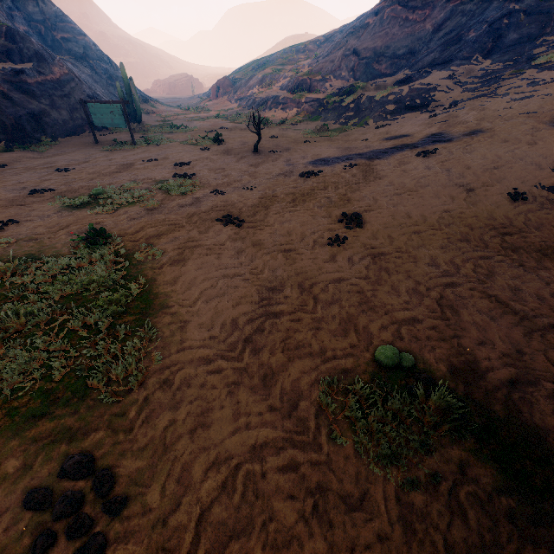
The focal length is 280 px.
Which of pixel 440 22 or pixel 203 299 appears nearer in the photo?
pixel 203 299

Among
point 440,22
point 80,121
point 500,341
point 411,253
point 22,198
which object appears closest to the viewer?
point 500,341

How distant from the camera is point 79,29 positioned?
32.4 metres

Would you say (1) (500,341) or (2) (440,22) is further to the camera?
(2) (440,22)

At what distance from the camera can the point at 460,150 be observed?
31.0 feet

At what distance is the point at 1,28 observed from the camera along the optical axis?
1722 cm

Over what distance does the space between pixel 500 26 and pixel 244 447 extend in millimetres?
25814

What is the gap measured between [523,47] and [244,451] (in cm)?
2339

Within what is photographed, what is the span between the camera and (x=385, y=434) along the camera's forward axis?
285 cm

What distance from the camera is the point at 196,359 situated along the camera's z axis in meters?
3.68

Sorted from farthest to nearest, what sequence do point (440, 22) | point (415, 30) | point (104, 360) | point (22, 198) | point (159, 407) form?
point (415, 30), point (440, 22), point (22, 198), point (104, 360), point (159, 407)

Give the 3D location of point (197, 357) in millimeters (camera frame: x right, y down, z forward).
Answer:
(-1058, 1069, 3699)

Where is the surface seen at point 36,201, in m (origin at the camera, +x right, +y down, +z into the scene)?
(-7.34, -2.32, 8.47)

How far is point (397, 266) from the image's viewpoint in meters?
5.39

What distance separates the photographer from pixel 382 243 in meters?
6.14

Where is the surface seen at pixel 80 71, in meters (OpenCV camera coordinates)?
(-20.14, -21.12, 28.45)

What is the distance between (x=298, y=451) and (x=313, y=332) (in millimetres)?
1615

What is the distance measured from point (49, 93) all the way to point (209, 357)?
75.9ft

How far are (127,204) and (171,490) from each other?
25.5 feet

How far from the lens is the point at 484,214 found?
22.6ft

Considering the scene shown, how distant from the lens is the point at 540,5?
53.7 ft

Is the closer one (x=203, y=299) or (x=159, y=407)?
(x=159, y=407)

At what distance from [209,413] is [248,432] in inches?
19.3
